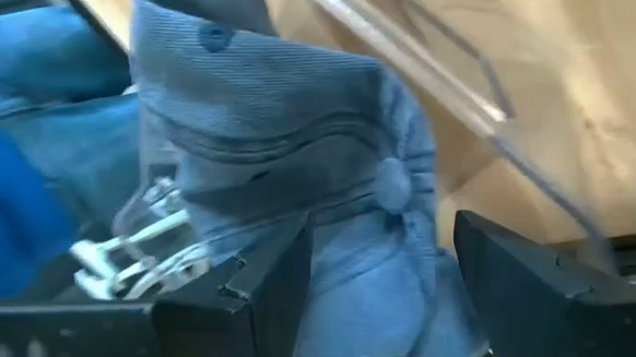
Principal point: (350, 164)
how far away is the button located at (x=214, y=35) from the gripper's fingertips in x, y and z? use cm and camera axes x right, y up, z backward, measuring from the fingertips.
-5.7, 6.1, -0.8
